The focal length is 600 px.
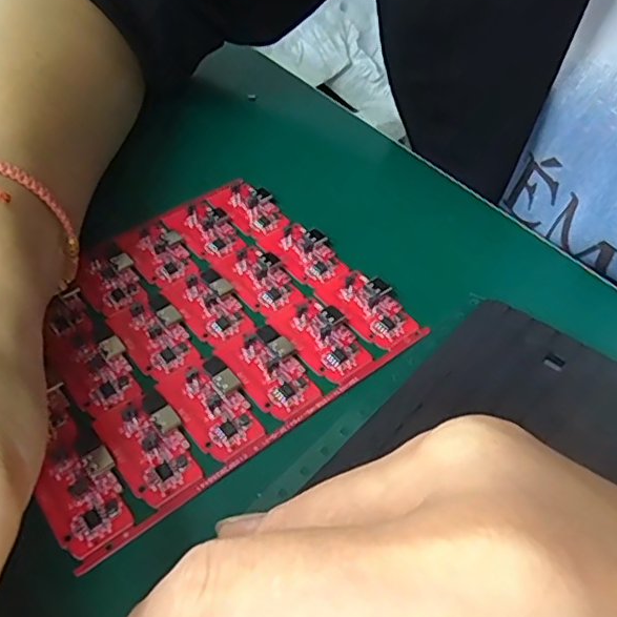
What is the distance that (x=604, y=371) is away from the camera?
19.3cm

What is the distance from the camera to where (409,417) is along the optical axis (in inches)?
7.18

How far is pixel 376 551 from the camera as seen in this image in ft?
0.310

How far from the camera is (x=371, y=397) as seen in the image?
7.59 inches

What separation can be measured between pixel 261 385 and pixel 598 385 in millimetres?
105

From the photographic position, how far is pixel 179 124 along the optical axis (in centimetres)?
30.7

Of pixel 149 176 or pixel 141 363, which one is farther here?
pixel 149 176

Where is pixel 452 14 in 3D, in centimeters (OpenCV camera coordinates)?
(4.9, -10.1, 20.4)

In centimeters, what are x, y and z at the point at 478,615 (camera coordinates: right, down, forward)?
(2.3, 4.2, 8.5)

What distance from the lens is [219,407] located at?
0.188 meters

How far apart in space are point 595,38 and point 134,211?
0.710 ft

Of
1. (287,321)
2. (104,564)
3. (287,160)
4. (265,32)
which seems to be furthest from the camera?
(287,160)

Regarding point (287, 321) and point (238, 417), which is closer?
point (238, 417)

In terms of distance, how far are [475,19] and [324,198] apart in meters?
0.145

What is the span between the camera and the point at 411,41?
0.703 feet

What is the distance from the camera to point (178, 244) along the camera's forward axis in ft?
0.780

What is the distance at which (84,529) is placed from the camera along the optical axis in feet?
0.528

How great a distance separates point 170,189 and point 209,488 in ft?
0.618

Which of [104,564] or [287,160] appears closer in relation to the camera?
[104,564]

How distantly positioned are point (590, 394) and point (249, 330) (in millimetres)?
110

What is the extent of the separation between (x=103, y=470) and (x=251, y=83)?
8.82 inches

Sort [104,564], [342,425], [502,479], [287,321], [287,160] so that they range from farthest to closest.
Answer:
[287,160] → [287,321] → [342,425] → [104,564] → [502,479]

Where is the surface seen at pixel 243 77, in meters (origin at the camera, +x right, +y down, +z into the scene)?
(-0.035, -0.124, 0.315)
